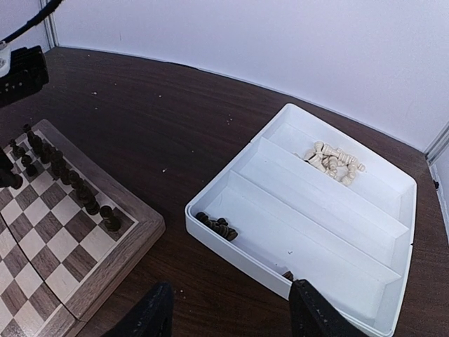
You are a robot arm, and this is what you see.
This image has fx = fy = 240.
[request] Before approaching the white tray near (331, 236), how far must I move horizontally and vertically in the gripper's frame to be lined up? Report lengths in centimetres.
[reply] Move 12 centimetres right and 9 centimetres down.
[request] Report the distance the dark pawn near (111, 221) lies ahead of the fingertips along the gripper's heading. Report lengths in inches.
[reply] Looks like 4 inches.
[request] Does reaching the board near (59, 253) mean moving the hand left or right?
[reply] My answer: left.
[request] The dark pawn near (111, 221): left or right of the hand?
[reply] That's left.
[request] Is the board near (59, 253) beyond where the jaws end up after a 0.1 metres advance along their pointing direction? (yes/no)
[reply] no
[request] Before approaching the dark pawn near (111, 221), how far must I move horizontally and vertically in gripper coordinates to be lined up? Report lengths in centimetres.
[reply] Move the gripper 12 centimetres left and 5 centimetres down.
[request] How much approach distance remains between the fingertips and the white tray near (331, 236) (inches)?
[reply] The white tray near (331, 236): 5 inches.
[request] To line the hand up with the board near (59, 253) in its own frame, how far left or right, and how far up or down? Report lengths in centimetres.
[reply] To line the gripper up with the board near (59, 253) in its own frame, it should move 18 centimetres left and 7 centimetres down.
